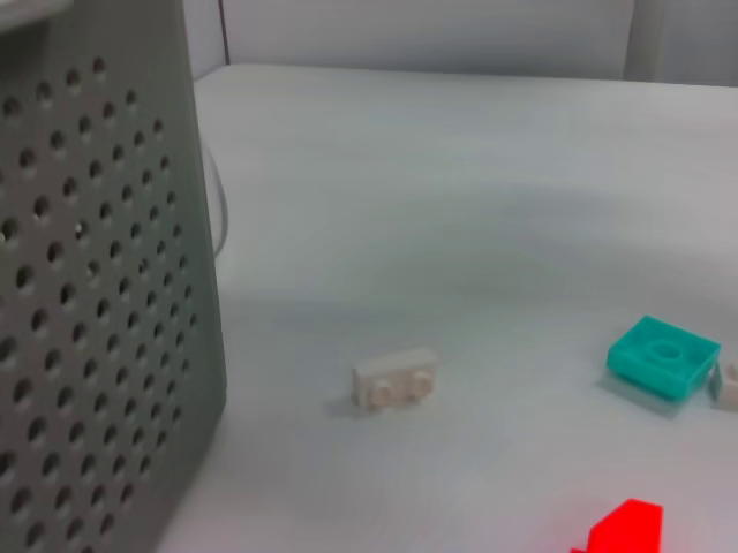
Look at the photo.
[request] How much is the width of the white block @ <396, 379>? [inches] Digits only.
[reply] 0.8
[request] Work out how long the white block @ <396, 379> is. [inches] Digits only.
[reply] 1.3
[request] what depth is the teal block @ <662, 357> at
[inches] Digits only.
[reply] 10.7
